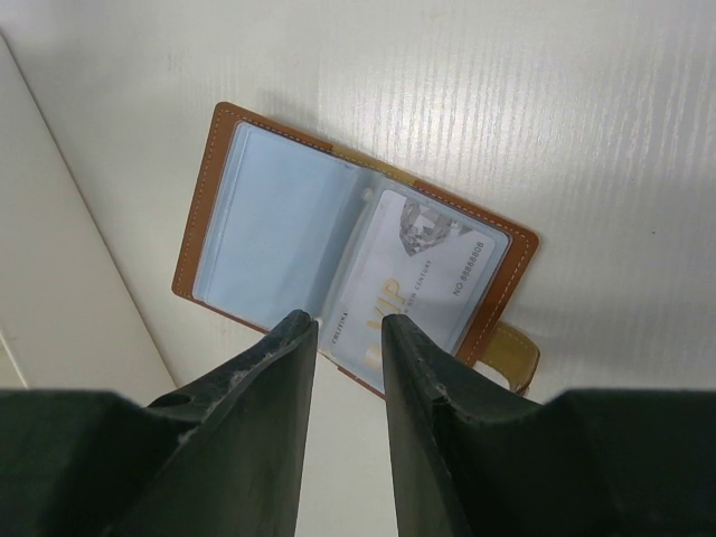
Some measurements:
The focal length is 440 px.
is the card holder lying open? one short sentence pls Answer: Yes, it's lying open.
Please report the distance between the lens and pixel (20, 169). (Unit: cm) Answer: 26.0
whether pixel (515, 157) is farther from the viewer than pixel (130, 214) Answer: Nope.
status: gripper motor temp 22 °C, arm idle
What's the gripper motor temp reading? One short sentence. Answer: The gripper motor is at 22 °C.
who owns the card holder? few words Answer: Can't tell from the photo.
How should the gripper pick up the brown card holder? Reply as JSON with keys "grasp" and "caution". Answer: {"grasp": "pinch the stitched brown border from the side", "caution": "grip gently so the clear plastic doesn't crease"}
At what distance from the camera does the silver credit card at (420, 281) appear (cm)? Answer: 19.6
